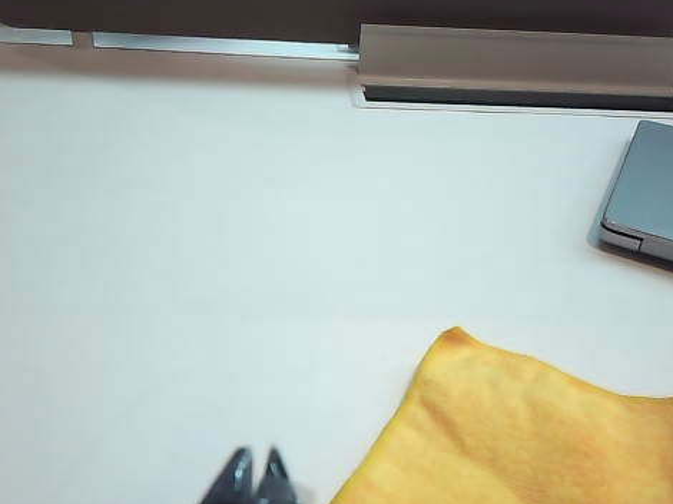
Q: How much reach is still needed along the approach axis to get level with the yellow rag at [567, 463] in millimetres?
A: 119 millimetres
Q: is the gripper right of the yellow rag at [567, 463]
Reply YES or NO.
A: NO
